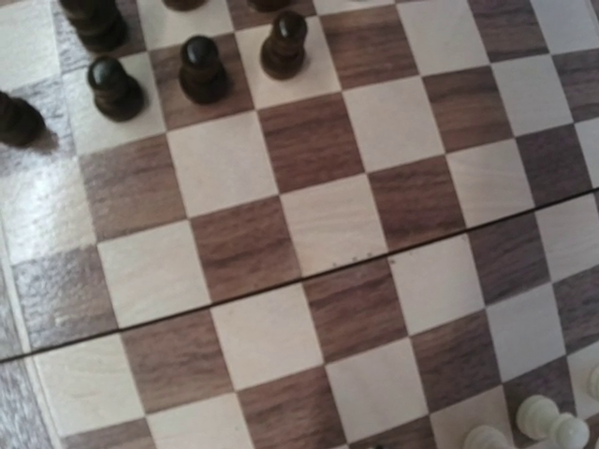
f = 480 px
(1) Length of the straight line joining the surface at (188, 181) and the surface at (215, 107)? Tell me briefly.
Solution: 1.1 inches or so.
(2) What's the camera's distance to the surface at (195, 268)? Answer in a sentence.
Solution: I'd estimate 5.9 inches.
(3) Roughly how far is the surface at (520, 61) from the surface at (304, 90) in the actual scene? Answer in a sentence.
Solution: My estimate is 3.5 inches.
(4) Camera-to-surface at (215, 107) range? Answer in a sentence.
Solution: The camera is 6.1 inches from the surface at (215, 107).
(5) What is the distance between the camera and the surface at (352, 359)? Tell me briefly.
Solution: Roughly 6.1 inches.
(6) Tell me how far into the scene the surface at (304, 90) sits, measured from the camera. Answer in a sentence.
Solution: It's 6.3 inches away.
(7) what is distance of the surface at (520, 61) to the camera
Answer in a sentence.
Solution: I'd estimate 6.8 inches.
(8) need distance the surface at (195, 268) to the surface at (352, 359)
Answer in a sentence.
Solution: It comes to 2.4 inches.
